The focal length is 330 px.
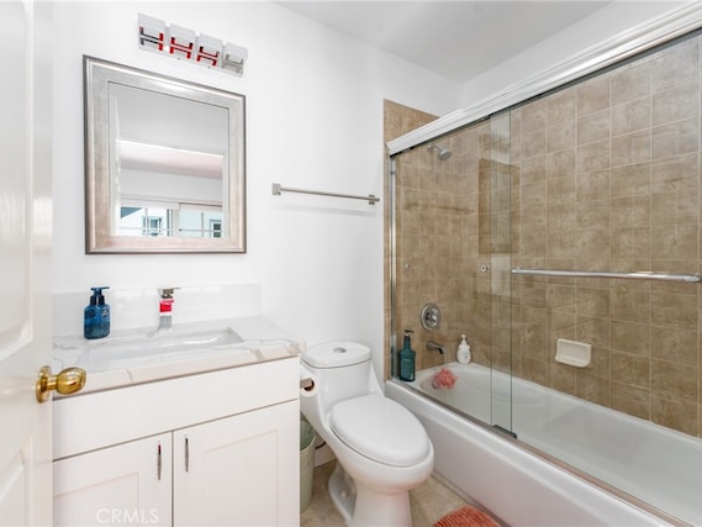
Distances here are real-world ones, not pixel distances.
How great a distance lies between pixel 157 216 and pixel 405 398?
158 cm

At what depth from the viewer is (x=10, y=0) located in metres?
0.45

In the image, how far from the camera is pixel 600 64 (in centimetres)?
118

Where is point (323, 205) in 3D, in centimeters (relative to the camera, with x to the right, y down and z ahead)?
(-15, -31, 178)

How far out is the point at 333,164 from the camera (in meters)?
1.82

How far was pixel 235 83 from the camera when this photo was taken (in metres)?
1.52

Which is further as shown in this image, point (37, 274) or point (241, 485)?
point (241, 485)

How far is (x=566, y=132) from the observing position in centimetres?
181

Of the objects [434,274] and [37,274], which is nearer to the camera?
[37,274]

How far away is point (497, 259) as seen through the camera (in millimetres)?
1862

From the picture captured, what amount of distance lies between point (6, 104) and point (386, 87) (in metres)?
1.94

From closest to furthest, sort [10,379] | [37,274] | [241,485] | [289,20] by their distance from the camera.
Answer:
[10,379], [37,274], [241,485], [289,20]

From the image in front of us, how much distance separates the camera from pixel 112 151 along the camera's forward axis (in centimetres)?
127

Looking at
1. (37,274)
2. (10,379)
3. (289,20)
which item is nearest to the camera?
(10,379)

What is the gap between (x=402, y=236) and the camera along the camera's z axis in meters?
2.06

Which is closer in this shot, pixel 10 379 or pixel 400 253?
pixel 10 379

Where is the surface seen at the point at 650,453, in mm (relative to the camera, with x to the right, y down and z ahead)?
(1330, 843, 1471)

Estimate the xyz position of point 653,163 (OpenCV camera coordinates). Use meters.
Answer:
(1.41, -0.47, 1.55)

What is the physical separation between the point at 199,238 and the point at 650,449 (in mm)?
2220

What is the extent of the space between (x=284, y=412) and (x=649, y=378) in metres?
1.72

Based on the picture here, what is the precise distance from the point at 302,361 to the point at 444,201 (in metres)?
1.27

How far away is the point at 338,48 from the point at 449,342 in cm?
183

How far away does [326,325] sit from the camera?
1.80 metres
